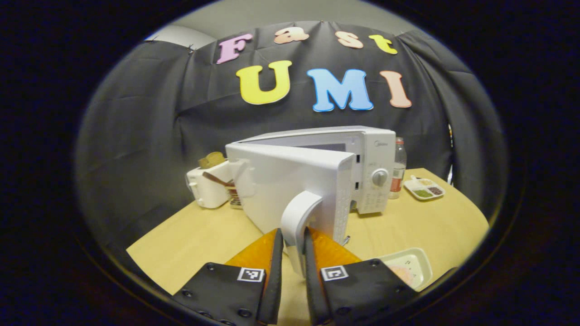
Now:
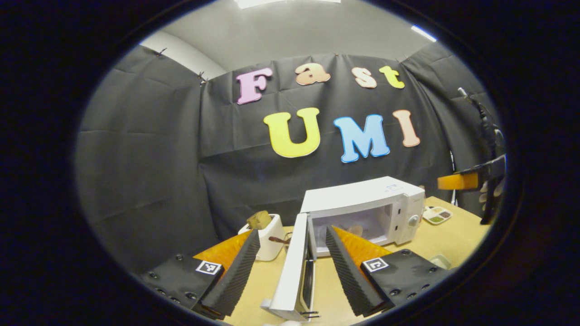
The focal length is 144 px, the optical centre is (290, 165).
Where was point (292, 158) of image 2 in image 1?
[260, 105]
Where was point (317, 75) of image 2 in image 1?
[295, 35]
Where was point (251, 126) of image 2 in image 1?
[225, 80]
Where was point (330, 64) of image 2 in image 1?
[313, 28]
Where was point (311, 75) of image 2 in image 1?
[290, 36]
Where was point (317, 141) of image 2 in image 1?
[286, 89]
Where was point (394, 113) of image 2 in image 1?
[381, 72]
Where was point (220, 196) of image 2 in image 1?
[193, 147]
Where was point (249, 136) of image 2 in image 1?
[222, 88]
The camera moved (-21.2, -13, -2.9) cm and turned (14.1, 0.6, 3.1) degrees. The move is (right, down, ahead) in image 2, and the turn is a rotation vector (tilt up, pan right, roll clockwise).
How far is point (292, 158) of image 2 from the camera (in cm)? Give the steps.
In image 1: (260, 105)
Lens distortion: too large to triangulate
Depth by eye ≈ 85.9 cm
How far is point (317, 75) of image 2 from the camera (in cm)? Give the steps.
In image 1: (295, 35)
Lens distortion: too large to triangulate
Depth by eye ≈ 90.9 cm
